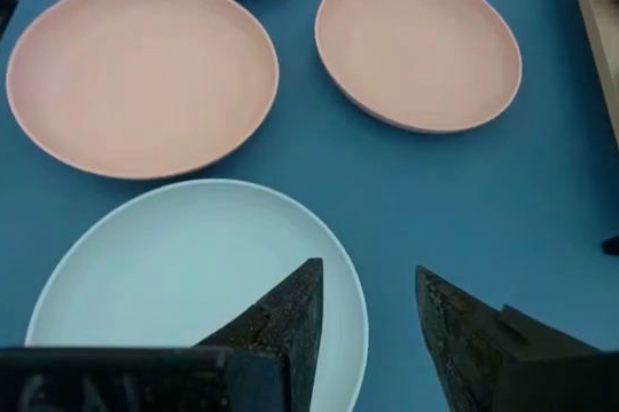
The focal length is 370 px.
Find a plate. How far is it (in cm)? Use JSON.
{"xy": [141, 78], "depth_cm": 29.9}
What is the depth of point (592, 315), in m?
0.284
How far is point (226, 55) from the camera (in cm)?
31.6
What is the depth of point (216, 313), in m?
0.244
